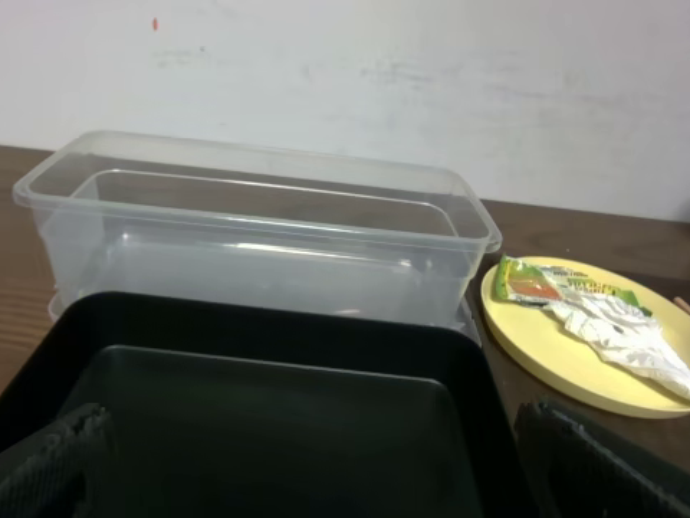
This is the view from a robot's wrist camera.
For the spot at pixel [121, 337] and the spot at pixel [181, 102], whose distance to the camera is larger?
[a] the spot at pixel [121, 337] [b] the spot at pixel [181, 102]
[b]
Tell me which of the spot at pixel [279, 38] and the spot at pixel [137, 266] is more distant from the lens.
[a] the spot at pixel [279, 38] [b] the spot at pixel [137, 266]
[a]
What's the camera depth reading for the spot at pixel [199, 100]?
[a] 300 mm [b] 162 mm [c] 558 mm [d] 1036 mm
[c]
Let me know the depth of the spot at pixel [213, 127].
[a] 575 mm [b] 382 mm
[a]
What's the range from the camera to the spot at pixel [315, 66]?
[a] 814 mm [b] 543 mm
[b]
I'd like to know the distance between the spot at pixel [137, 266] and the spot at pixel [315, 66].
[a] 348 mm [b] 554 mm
[a]
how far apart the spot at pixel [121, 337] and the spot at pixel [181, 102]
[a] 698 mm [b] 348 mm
[b]
